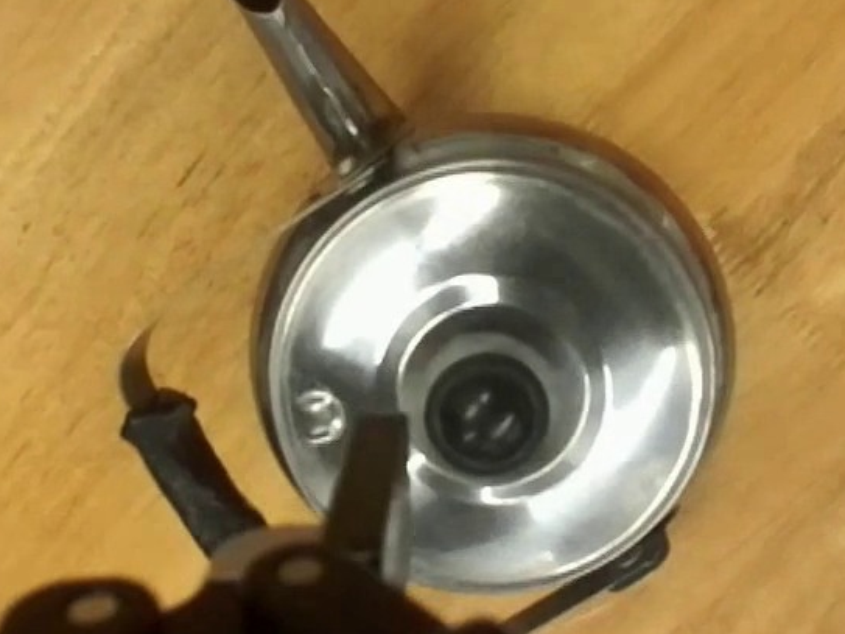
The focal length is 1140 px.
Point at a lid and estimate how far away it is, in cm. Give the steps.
Pixel: (497, 306)
Edges: (324, 234), (677, 495)
Size in the image = sqrt((677 - 324)^2 + (495 - 234)^2) = 439 px
True size ≈ 9.1 cm
Distance from the camera = focal length * true size / size in the image = 1140 * 9.1 / 439 = 23.6 cm
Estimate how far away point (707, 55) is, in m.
0.302
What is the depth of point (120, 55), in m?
0.300
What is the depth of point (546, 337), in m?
0.228
